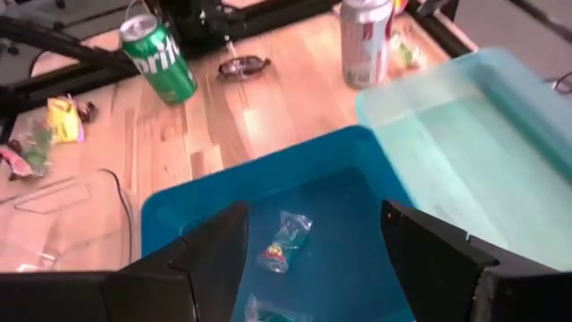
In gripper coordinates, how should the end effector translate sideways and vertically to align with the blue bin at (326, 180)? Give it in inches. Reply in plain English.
The alignment correction needed for the blue bin at (326, 180) in the gripper frame is 1.3 in to the right and 3.6 in down.

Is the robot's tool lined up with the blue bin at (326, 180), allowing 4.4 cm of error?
no

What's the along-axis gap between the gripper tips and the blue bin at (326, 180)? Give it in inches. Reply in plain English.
Ignoring sideways offset, the blue bin at (326, 180) is ahead of the fingertips along the tool axis by 9.0 in.

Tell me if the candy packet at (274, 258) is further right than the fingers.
no

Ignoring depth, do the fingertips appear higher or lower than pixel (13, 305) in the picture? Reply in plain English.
In the picture, the fingertips appear higher than pixel (13, 305).

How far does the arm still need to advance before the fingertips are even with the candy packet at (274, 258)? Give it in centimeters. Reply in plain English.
The approach-axis offset between the TCP and the candy packet at (274, 258) is 16.1 cm.

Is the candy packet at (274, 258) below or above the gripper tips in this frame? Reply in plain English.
In the frame, the candy packet at (274, 258) is below the gripper tips.

